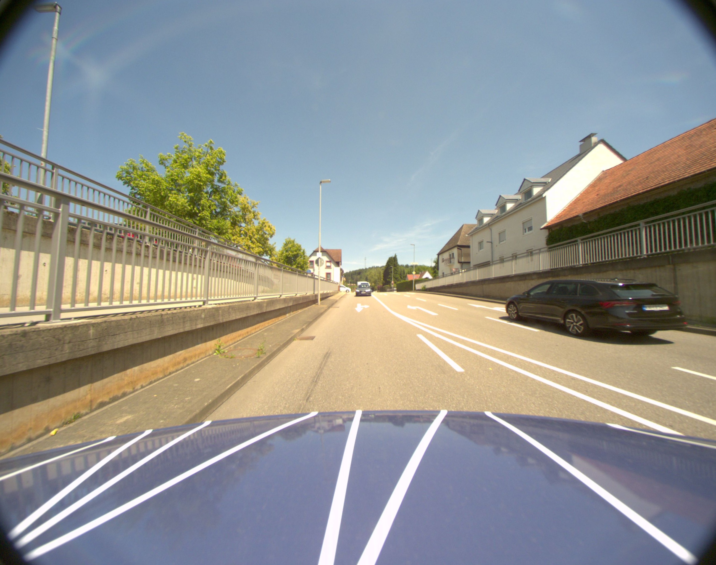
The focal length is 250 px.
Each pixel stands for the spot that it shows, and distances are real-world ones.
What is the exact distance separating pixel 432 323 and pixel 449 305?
7.14 meters

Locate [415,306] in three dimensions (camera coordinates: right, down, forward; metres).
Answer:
(3.51, 1.37, 15.84)

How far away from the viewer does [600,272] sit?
9.97 m

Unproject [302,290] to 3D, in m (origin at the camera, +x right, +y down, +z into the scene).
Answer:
(-3.02, 0.25, 13.41)

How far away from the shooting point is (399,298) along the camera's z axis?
23.4 meters

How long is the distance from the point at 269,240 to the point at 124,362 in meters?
25.6

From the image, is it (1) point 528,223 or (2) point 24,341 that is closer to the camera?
(2) point 24,341

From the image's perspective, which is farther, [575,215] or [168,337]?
[575,215]

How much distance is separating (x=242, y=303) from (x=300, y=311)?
5.97 m

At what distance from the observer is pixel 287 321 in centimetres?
1009

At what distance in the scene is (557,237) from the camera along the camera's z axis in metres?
20.1

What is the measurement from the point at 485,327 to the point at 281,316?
7273mm

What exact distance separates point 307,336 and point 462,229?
1611 inches

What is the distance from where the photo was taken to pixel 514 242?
25.8 metres

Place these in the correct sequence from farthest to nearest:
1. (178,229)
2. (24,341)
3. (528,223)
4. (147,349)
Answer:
(528,223) → (178,229) → (147,349) → (24,341)

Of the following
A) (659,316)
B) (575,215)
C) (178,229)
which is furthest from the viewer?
(575,215)

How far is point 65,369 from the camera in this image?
2.42 m

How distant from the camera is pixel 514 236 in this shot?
25.8 m

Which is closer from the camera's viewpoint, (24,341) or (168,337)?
(24,341)

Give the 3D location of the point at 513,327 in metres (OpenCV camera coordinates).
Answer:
(5.15, 1.41, 8.40)

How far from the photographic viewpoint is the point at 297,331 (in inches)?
317

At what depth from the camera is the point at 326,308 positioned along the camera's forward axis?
48.8 ft

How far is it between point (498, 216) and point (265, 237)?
26557mm
